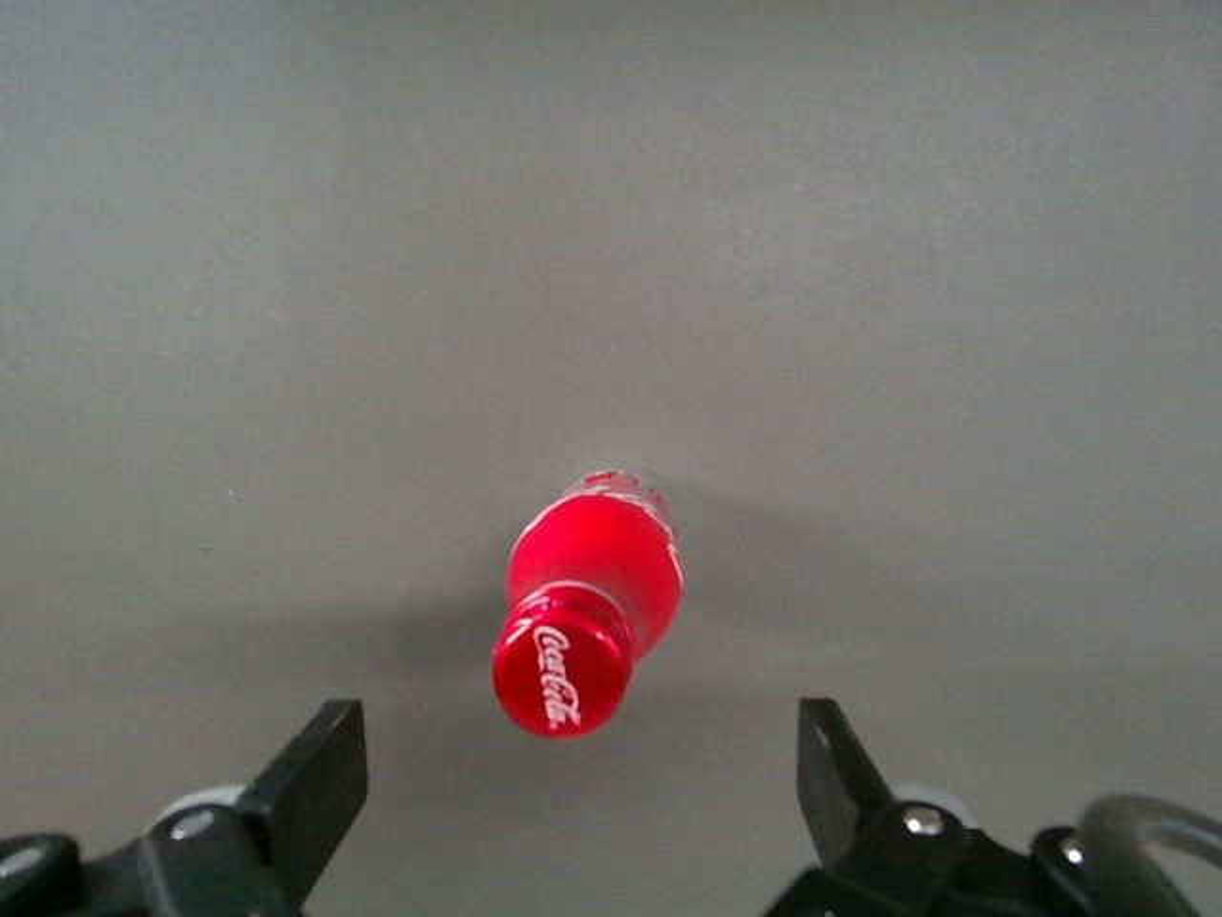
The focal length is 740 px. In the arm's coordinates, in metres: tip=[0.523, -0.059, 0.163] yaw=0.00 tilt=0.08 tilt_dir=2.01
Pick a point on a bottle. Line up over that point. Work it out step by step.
Bottle: at (596, 577)
Going straight down, the gripper lands at: (573, 712)
Error right in the picture ≈ 0.005 m
Error up in the picture ≈ 0.028 m
Picture right, in the arm's axes = (cos(yaw), sin(yaw)) = (cos(0.00), sin(0.00)) = (1.000, 0.000)
Picture up, in the arm's axes = (-sin(yaw), cos(yaw)) = (0.000, 1.000)
Move = error right · picture right + error up · picture up = 0.005 · (1.000, 0.000) + 0.028 · (0.000, 1.000) = (0.005, 0.028) m
Target = tip + move = (0.523, -0.059) + (0.005, 0.028) = (0.528, -0.031) m
Distance to move = √(0.005² + 0.028²) = 0.028 m
Already lined up (within 0.02 m)? 0.028 ≥ 0.02, so no
